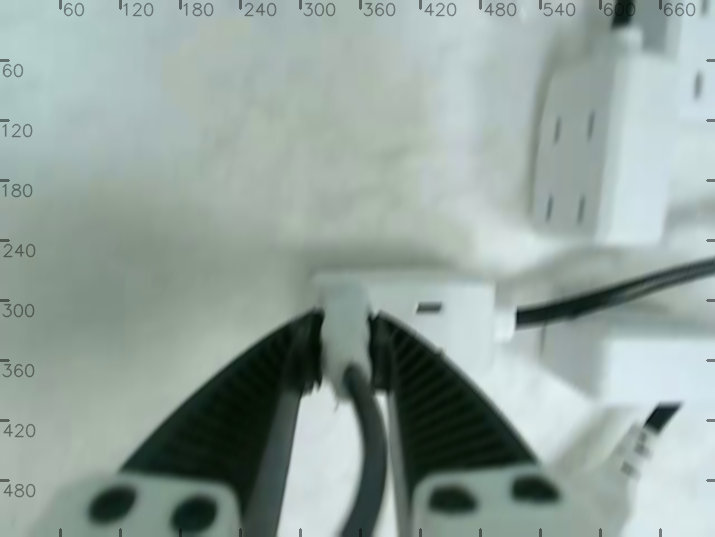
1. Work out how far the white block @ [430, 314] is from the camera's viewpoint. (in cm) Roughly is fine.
It's roughly 16 centimetres from the lens.
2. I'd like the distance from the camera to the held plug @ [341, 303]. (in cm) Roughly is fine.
13 centimetres or so.
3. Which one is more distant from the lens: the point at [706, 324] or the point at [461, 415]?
Looks like the point at [706, 324].
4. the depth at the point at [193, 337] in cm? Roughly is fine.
Around 15 centimetres.
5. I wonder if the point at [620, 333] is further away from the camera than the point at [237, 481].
yes
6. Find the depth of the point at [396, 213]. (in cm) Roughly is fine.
Roughly 15 centimetres.
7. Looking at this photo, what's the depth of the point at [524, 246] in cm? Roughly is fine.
It's roughly 16 centimetres from the lens.
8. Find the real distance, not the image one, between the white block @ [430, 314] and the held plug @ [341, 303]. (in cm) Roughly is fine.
About 4 centimetres, straight-line.
